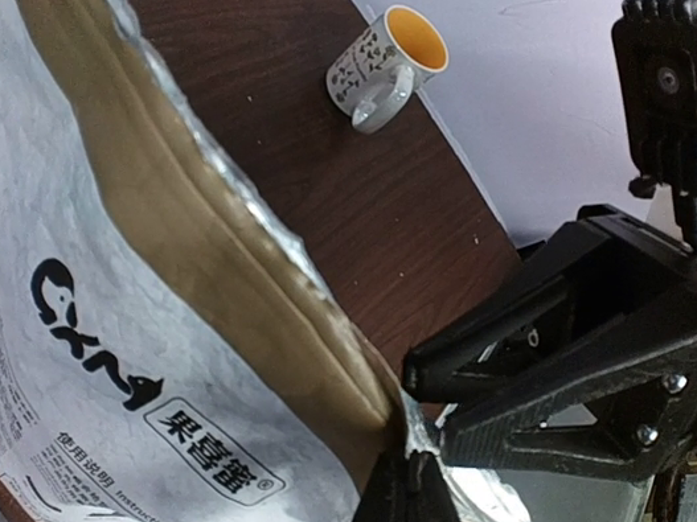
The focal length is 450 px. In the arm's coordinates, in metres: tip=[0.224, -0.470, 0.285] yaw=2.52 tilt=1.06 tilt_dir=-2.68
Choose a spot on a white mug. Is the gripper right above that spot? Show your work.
White mug: at (400, 52)
Going straight down, the gripper lands at: (173, 433)
Gap right in the image ≈ 0.107 m
Gap up in the image ≈ 0.350 m
Image right, in the arm's axes = (cos(yaw), sin(yaw)) = (cos(2.52), sin(2.52)) = (-0.813, 0.582)
Image up, in the arm's axes = (-sin(yaw), cos(yaw)) = (-0.582, -0.813)
Move = gap right × image right + gap up × image up = 0.107 × (-0.813, 0.582) + 0.350 × (-0.582, -0.813) = (-0.291, -0.222) m
Goal = tip + move = (0.224, -0.470) + (-0.291, -0.222) = (-0.067, -0.692) m
Length of the move = √((-0.291)² + (-0.222)²) = 0.366 m
Lined up (within 0.02 m)? 0.366 ≥ 0.02, so no
